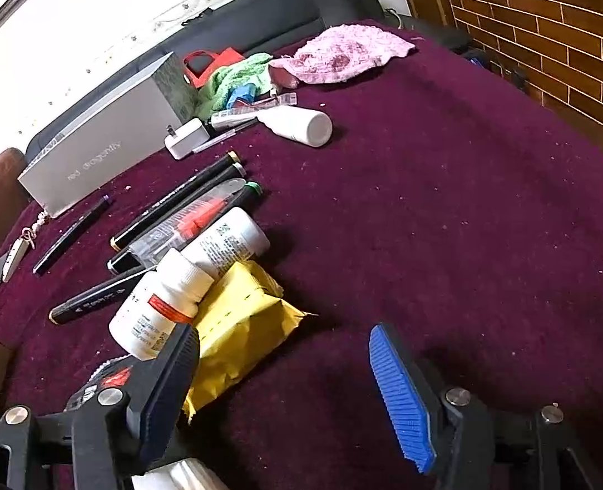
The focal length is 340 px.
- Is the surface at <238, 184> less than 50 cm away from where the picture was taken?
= yes
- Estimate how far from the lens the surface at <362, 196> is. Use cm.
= 21.6
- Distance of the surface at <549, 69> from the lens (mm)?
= 584
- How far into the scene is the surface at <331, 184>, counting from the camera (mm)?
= 236
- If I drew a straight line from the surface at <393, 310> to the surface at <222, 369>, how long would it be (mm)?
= 84
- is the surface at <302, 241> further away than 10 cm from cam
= yes
